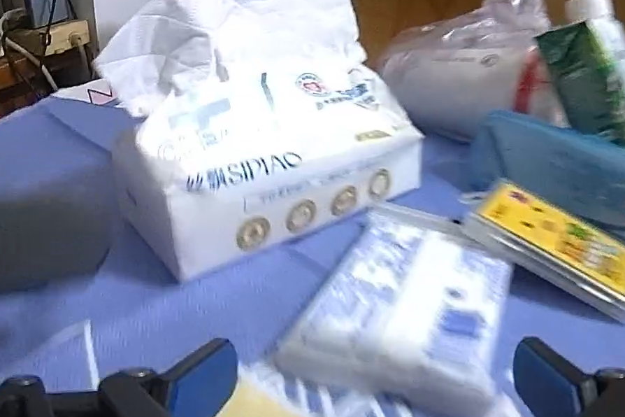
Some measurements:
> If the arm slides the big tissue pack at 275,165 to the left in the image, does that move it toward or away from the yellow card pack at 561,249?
Away from
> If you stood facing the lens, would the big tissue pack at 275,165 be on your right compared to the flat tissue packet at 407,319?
Yes
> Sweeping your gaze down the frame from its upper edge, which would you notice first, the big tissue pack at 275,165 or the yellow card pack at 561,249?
The big tissue pack
